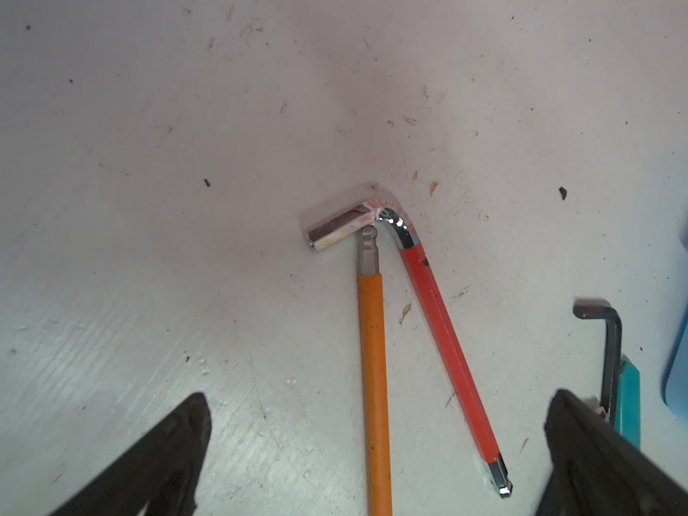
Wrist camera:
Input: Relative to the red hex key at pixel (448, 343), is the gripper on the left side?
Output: Yes.
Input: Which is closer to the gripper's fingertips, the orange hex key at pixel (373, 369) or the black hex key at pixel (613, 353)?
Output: The orange hex key.
